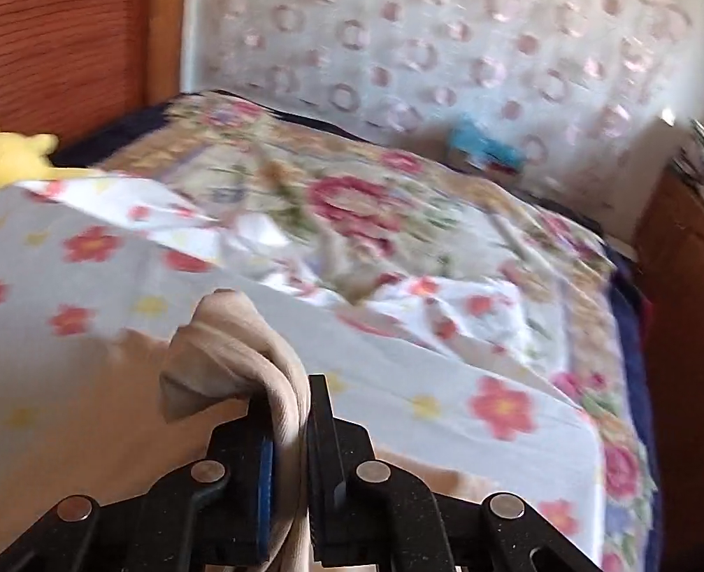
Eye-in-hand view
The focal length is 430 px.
Check whether the distance from the camera to the spot at pixel [100, 201] is below 0.43 metres.
Answer:
no
How far off is the spot at pixel [630, 98] from whoever took this picture?
Answer:
about 1.46 metres
what is distance between the spot at pixel [580, 91] and the spot at pixel [528, 21]
Answer:
about 0.36 metres
Is the spot at pixel [260, 412] located more distant from the camera compared to the spot at pixel [444, 15]?
Answer:
no
